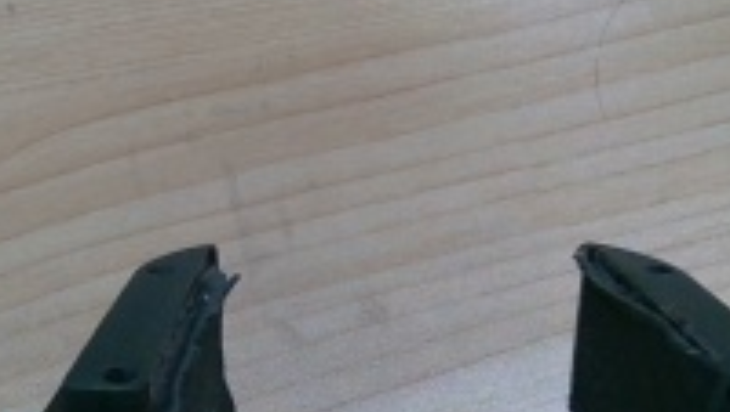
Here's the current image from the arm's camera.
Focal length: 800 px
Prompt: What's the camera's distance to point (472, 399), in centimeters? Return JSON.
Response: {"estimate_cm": 14.2}

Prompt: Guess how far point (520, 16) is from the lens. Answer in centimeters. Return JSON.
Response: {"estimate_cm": 19.4}

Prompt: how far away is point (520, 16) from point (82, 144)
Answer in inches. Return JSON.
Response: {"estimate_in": 4.1}

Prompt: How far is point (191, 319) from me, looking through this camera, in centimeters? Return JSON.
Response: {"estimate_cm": 8.7}

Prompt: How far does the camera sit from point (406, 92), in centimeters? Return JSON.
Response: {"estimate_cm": 17.9}

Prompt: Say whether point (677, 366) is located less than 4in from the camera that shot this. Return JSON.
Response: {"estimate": true}

